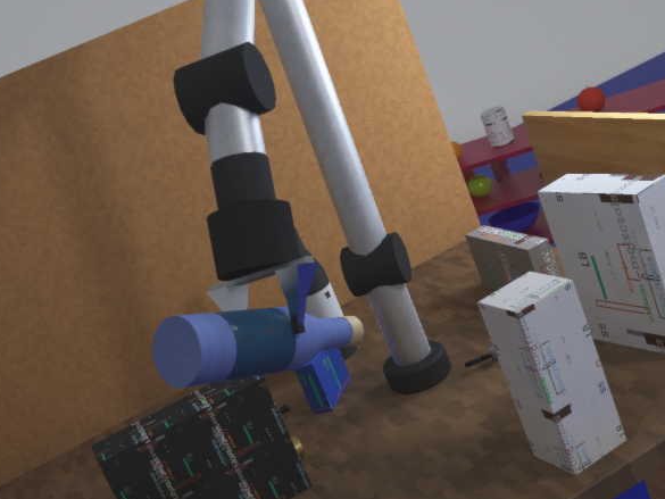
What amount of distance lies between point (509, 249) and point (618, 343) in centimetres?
25.9

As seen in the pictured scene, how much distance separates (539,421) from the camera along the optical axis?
1.045m

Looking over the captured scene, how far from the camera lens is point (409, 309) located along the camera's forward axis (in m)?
1.335

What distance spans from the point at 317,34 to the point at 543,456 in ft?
2.951

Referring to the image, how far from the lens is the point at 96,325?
1.649 meters

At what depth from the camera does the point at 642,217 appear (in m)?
1.113

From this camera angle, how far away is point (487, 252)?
60.44 inches

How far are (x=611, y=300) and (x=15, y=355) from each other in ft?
3.019

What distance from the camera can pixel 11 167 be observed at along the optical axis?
1.570 metres

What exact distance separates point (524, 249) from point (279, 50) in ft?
1.444

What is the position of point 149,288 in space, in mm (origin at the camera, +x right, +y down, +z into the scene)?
(-298, 63, 1673)

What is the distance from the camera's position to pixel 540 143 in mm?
1845

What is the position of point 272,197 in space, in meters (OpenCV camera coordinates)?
(-0.055, -0.048, 0.945)

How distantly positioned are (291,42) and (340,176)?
17.5cm

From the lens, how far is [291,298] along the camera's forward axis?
91.4 cm

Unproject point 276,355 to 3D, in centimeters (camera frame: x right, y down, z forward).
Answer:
(-4.9, 9.3, 90.1)

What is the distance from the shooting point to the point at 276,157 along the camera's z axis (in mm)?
1722
